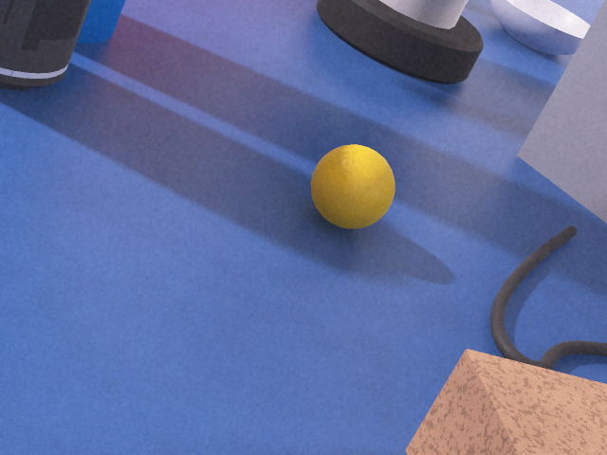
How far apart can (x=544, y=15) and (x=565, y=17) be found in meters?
0.021

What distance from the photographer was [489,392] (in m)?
0.404

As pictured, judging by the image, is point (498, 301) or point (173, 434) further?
point (498, 301)

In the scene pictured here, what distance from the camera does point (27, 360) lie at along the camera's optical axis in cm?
39.8

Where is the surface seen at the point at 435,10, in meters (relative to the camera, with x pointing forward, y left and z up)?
(0.875, -0.100, 0.164)

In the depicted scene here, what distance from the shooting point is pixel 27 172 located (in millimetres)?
509

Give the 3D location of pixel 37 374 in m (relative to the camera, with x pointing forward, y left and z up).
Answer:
(0.394, 0.090, -0.050)

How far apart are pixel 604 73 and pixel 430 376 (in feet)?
1.131

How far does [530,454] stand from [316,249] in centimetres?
20.4

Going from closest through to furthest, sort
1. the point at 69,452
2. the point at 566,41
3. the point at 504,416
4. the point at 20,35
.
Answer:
the point at 69,452
the point at 504,416
the point at 20,35
the point at 566,41

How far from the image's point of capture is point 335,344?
493 millimetres

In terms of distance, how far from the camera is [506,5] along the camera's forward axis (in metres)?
1.091

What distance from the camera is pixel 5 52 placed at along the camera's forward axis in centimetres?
55.1

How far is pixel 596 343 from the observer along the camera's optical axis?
1.926ft

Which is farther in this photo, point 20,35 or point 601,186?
point 601,186

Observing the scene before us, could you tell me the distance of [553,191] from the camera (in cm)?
78.4
